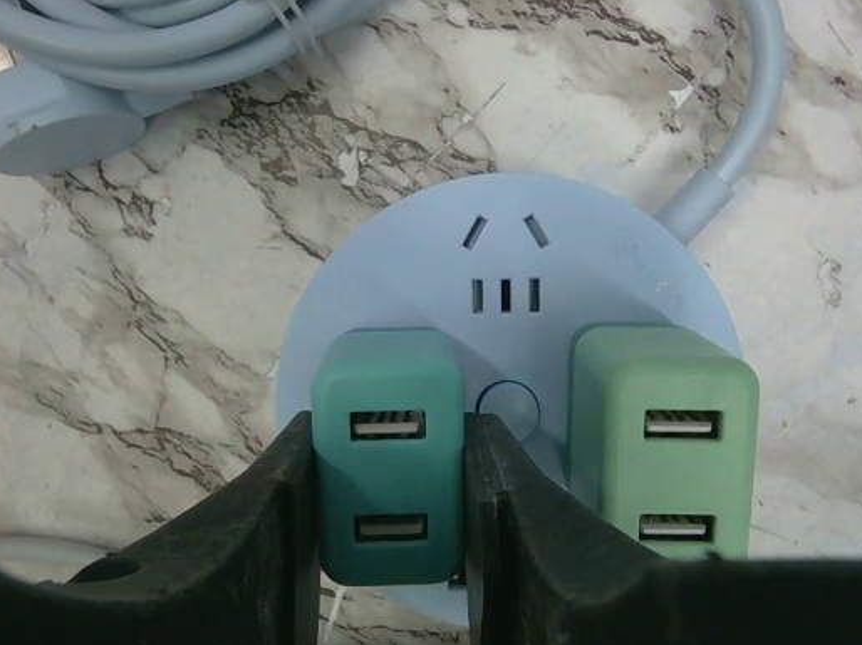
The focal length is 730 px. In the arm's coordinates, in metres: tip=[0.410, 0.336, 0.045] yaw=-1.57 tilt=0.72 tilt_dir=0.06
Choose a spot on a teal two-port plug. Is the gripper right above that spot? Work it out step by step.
Teal two-port plug: pixel (384, 394)
Going straight down, the gripper lands at: (399, 426)
Gap right in the image ≈ 0.000 m
Gap up in the image ≈ 0.013 m
Image right, in the arm's axes = (cos(yaw), sin(yaw)) = (cos(-1.57), sin(-1.57)) = (0.001, -1.000)
Image up, in the arm's axes = (-sin(yaw), cos(yaw)) = (1.000, 0.001)
Move = gap right × image right + gap up × image up = 0.000 × (0.001, -1.000) + 0.013 × (1.000, 0.001) = (0.013, 0.000) m
Target = tip + move = (0.410, 0.336) + (0.013, 0.000) = (0.423, 0.336) m
Length of the move = √(0.013² + 0.000²) = 0.013 m
Lined up (within 0.02 m)? 0.013 < 0.02, so yes
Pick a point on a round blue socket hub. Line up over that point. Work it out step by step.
Round blue socket hub: pixel (508, 257)
Going straight down, the gripper lands at: (399, 426)
Gap right in the image ≈ 0.023 m
Gap up in the image ≈ 0.033 m
Image right, in the arm's axes = (cos(yaw), sin(yaw)) = (cos(-1.57), sin(-1.57)) = (0.001, -1.000)
Image up, in the arm's axes = (-sin(yaw), cos(yaw)) = (1.000, 0.001)
Move = gap right × image right + gap up × image up = 0.023 × (0.001, -1.000) + 0.033 × (1.000, 0.001) = (0.033, -0.023) m
Target = tip + move = (0.410, 0.336) + (0.033, -0.023) = (0.443, 0.313) m
Length of the move = √(0.033² + (-0.023)²) = 0.040 m
Already lined up (within 0.02 m)? 0.040 ≥ 0.02, so no
